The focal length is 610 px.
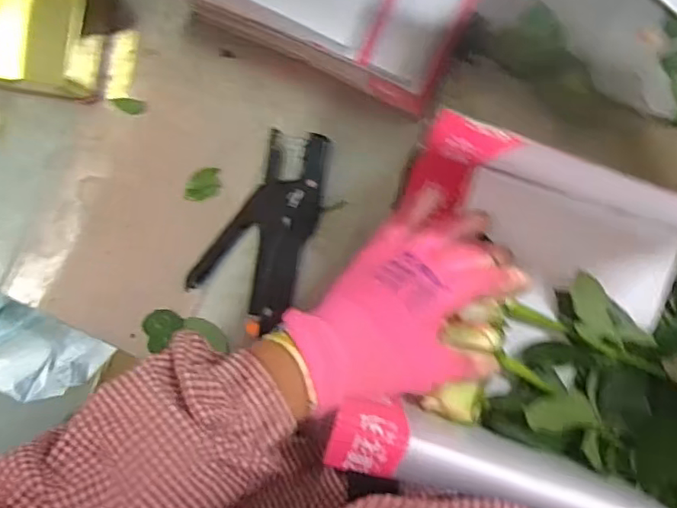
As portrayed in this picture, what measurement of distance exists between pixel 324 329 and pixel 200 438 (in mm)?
99

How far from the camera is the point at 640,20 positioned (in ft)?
1.658

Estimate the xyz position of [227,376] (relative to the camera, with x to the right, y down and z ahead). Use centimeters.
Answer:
(-6.4, 7.1, 35.0)

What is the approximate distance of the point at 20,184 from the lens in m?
0.555

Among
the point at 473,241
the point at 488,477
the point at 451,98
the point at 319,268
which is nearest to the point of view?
the point at 488,477

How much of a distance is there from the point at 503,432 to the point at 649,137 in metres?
0.267

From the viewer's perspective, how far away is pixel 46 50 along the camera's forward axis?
59.9cm

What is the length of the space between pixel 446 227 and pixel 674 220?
0.168 m

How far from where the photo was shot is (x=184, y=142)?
1.802 feet

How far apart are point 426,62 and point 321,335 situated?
230mm

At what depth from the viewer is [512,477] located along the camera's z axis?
1.231 ft

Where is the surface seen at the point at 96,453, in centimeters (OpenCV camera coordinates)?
(-12.5, 10.3, 31.4)

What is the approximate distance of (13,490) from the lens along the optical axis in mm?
291

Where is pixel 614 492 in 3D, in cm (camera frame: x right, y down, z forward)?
(16.7, 14.4, 36.8)

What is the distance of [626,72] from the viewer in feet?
1.689

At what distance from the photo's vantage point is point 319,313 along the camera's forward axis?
1.262ft

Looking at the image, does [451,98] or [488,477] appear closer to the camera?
[488,477]

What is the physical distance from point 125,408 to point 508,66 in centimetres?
39.4

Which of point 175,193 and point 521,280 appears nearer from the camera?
point 521,280

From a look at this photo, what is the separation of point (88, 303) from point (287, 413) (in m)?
0.282

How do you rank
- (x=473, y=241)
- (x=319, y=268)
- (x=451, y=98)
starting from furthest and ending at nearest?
1. (x=319, y=268)
2. (x=451, y=98)
3. (x=473, y=241)

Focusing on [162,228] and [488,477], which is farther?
[162,228]

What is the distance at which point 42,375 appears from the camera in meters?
0.704
